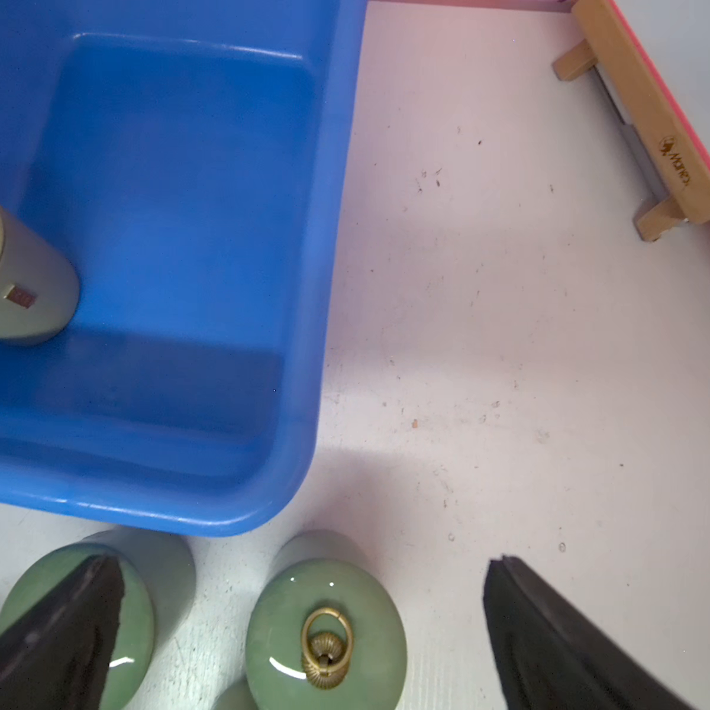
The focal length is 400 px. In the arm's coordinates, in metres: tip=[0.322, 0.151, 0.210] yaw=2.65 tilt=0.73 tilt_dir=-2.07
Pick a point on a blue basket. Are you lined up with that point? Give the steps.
Blue basket: at (146, 124)
Spot straight below the gripper: (313, 506)
Offset right in the picture ≈ -0.151 m
Offset up in the picture ≈ 0.303 m
Picture right, in the arm's axes = (cos(yaw), sin(yaw)) = (cos(2.65), sin(2.65)) = (-0.882, 0.472)
Picture up, in the arm's axes = (-sin(yaw), cos(yaw)) = (-0.472, -0.882)
Move = offset right × picture right + offset up × picture up = -0.151 × (-0.882, 0.472) + 0.303 × (-0.472, -0.882) = (-0.010, -0.339) m
Goal = tip + move = (0.322, 0.151) + (-0.010, -0.339) = (0.312, -0.188) m
Distance to move = √((-0.010)² + (-0.339)²) = 0.339 m
Lined up (within 0.02 m)? 0.339 ≥ 0.02, so no
